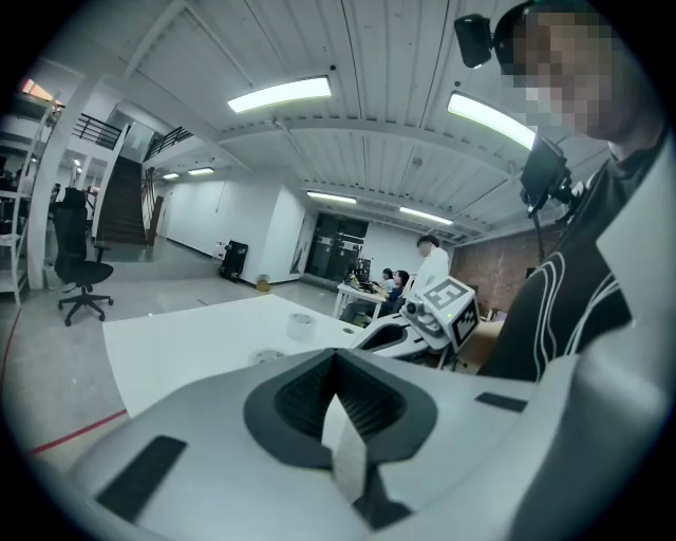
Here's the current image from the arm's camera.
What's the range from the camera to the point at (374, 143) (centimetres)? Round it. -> 182 cm
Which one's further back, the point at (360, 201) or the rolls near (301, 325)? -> The point at (360, 201)
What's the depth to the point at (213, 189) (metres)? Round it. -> 3.21 m
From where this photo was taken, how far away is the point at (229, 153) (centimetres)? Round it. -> 232 cm
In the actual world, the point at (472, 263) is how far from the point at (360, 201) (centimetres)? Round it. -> 315 cm
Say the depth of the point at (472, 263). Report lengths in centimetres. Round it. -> 314 cm
